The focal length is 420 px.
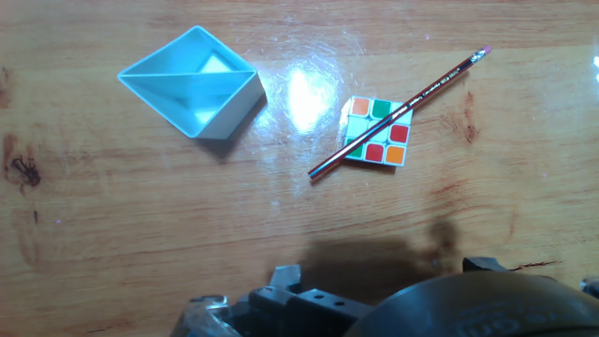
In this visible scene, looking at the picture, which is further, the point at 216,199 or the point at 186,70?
the point at 216,199

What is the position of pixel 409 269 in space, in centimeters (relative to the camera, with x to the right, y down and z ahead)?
(10.5, 9.9, 42.8)

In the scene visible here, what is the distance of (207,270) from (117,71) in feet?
0.71

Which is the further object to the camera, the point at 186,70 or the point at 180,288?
the point at 180,288

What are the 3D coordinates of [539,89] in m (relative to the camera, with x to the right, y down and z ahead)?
(0.232, -0.081, 0.422)

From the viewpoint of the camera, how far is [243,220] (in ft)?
1.40

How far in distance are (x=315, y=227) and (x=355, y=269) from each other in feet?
0.19

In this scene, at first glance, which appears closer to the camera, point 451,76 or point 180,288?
point 451,76

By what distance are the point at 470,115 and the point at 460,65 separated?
0.06 m

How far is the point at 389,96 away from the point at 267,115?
124mm

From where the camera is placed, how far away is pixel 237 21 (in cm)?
42.3

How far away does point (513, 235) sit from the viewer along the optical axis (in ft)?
1.40

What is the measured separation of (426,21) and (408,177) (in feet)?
0.51

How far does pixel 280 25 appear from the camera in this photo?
1.386 feet

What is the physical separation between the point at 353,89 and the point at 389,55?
4.9 centimetres

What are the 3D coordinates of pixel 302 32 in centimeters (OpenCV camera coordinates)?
(-0.3, -13.8, 42.3)

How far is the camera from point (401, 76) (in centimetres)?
42.3

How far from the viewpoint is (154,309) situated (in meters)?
0.43

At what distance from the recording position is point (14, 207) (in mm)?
424

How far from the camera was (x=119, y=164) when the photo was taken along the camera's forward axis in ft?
1.39

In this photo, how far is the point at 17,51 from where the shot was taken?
1.386 ft
